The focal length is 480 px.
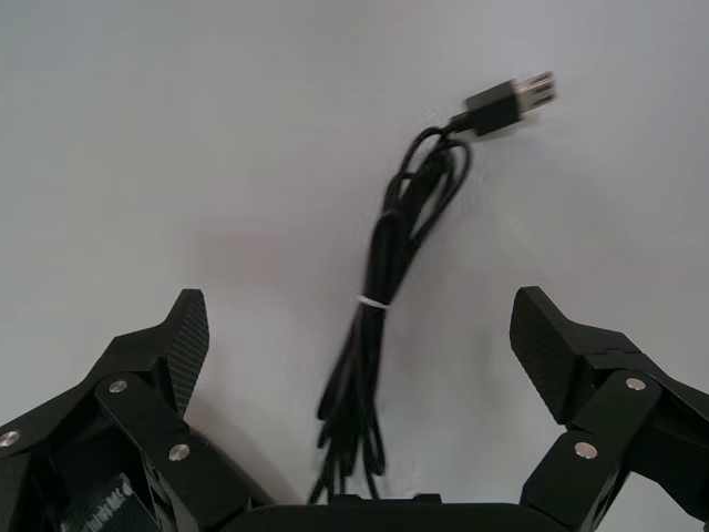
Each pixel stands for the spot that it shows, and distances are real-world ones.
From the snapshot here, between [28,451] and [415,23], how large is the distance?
19.4cm

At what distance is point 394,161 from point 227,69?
83 mm

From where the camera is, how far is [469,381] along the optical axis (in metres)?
0.188

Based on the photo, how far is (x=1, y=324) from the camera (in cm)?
20.9

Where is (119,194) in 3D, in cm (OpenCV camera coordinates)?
(-10.4, -3.2, 20.7)

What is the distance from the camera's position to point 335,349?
7.58 inches

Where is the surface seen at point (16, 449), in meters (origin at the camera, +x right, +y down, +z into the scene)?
(-0.063, 0.034, 0.084)

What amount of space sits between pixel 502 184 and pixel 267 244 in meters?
0.096

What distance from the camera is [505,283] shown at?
0.619 feet

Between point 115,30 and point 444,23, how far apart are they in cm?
14.4

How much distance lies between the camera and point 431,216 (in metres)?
0.190

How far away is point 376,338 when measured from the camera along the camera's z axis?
18.2 cm

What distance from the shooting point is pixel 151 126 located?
20.7 centimetres

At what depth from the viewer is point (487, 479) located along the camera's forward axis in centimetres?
18.5

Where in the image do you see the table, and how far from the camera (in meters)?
[21, 155], 0.213 meters
